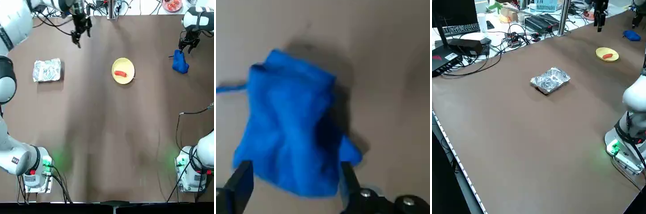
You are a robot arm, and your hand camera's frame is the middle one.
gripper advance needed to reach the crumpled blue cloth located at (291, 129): 5 cm
